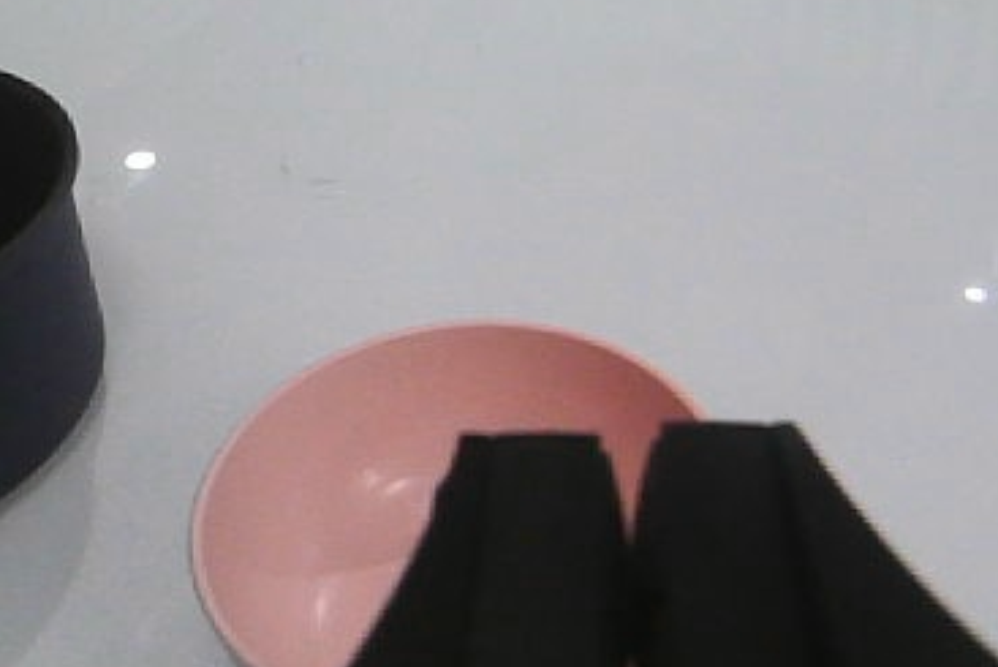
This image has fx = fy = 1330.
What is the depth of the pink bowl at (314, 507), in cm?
35.6
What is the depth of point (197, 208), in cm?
54.3
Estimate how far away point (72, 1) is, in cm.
70.4
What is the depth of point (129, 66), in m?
0.644
